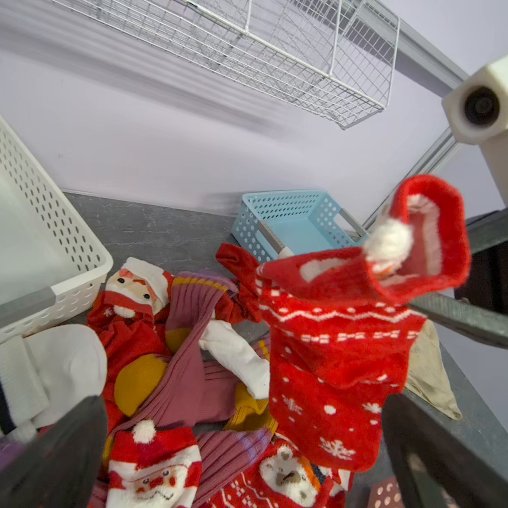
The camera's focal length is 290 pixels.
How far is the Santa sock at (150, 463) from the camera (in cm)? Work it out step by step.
Actual span: about 7.7 cm
Edges: (109, 463), (201, 463)
Span in pixels = 201 - 109 = 92 px
Distance = focal length * actual span / span in pixels = 290 * 7.7 / 92 = 24.3 cm
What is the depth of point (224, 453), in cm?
27.3
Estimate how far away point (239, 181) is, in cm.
60.2
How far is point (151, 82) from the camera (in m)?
0.420
